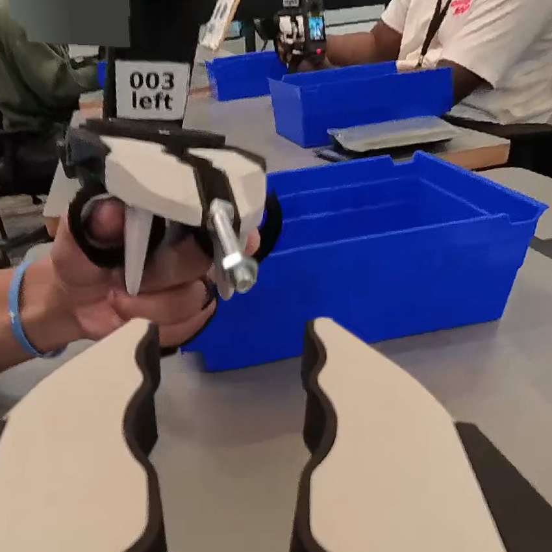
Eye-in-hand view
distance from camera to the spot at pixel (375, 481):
7.8cm
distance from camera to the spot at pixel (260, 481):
31.6cm
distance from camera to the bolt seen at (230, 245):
17.1cm
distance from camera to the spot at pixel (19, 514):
6.7cm
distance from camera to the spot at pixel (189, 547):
27.1cm
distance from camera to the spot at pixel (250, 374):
42.5cm
